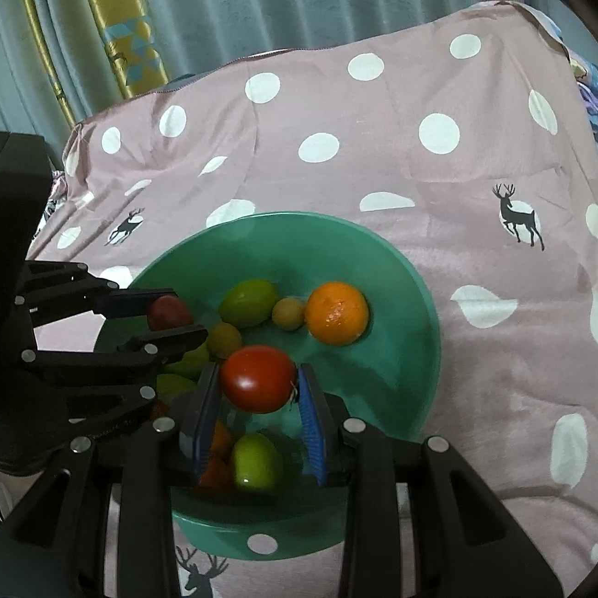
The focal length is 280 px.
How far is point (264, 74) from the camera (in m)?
0.411
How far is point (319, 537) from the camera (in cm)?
7.5
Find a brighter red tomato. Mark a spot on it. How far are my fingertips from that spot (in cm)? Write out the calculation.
Where the fingertips would meet: at (264, 378), depth ≈ 12.9 cm
Brighter red tomato: at (259, 378), depth ≈ 10.7 cm
Ahead = object depth − fingertip depth = 10.7 − 12.9 = -2.2 cm
Right of the fingertips ≈ -0.2 cm
Down from the fingertips ≈ -0.6 cm
Distance = √(ahead² + right² + down²) = √((-2.2)² + (-0.2)² + (-0.6)²) = 2.3 cm
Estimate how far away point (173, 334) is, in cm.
14.8
